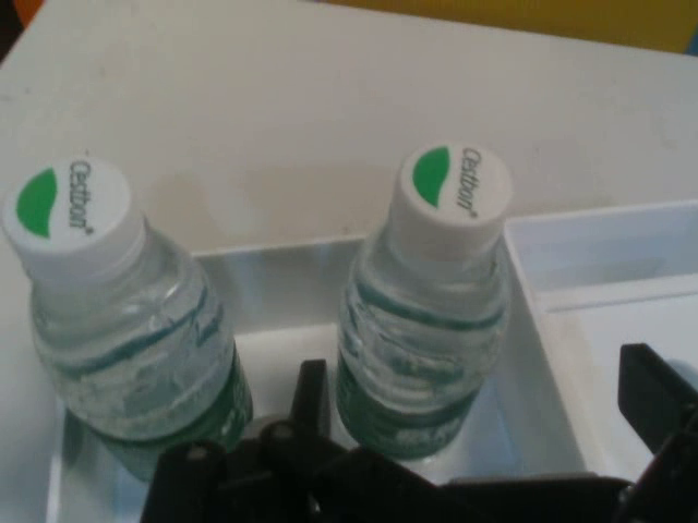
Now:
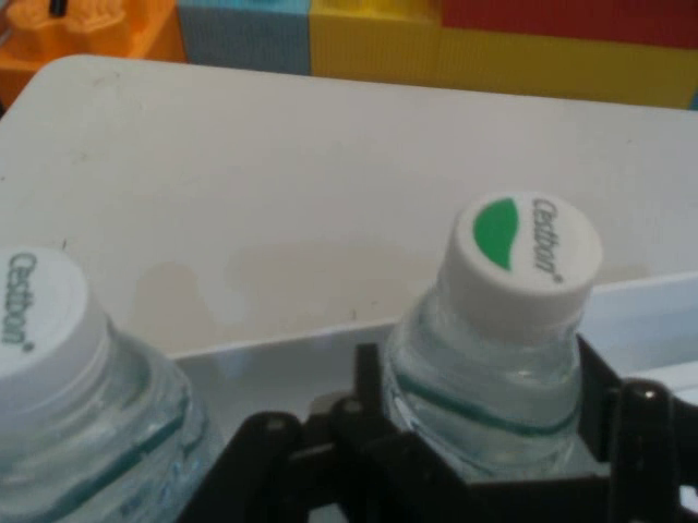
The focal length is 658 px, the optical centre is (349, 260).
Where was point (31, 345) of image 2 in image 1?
[91, 230]
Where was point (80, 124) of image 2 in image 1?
[97, 40]
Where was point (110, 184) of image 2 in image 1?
[126, 100]
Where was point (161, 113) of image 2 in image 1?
[174, 33]
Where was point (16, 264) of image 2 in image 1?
[75, 169]
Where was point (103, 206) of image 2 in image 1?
[119, 120]
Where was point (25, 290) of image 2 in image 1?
[84, 189]
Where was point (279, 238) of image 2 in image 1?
[281, 158]
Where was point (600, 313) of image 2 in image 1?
[558, 238]
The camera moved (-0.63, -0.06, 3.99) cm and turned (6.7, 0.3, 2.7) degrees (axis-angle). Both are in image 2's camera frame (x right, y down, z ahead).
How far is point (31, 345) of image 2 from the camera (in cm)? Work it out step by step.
Match in image 1: (91, 230)
Lens distortion: small
Corrected for the turn = (91, 230) rotated by (-6.7, -0.3, -2.7) degrees = (87, 319)
Parallax in x = 87 - 31 = 56 px
Pixels from centre = 87 - 349 = -262 px
Depth = (focal length * move right - pixels from centre * move ahead) / parallax = (658 * (-0.63) - (-262) * 3.99) / 56 = (-414.54 - (-1045.38)) / 56 = 630.84 / 56 = 11.3 cm
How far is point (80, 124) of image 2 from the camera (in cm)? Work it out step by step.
Match in image 1: (97, 40)
Lens distortion: small
Corrected for the turn = (97, 40) rotated by (-6.7, -0.3, -2.7) degrees = (93, 134)
Parallax in x = 93 - 80 = 13 px
Pixels from centre = 93 - 349 = -256 px
Depth = (focal length * move right - pixels from centre * move ahead) / parallax = (658 * (-0.63) - (-256) * 3.99) / 13 = (-414.54 - (-1021.44)) / 13 = 606.9 / 13 = 46.7 cm
